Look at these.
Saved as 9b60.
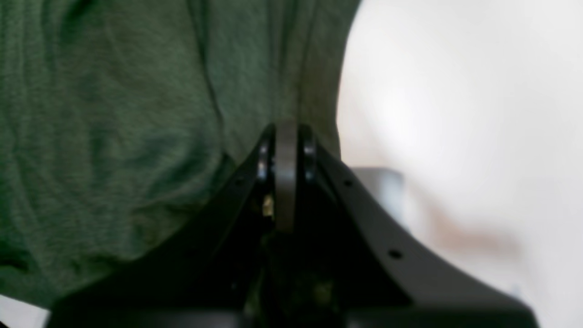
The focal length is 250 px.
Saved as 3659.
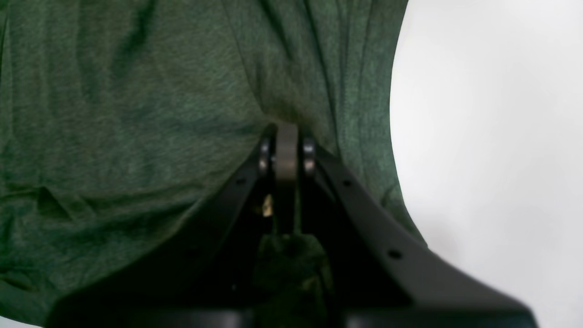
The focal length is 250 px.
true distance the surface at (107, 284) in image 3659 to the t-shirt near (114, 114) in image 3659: 13.1 cm.
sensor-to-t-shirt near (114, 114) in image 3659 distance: 14.6 cm.
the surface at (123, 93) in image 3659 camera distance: 14.5 cm.
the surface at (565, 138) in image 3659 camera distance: 14.2 cm.
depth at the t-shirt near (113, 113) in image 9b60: 15.1 cm.
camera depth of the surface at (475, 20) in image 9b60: 11.1 cm.
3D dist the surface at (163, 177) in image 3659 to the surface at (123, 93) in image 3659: 5.5 cm.
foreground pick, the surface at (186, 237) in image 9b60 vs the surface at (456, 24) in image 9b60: The surface at (186, 237) in image 9b60.
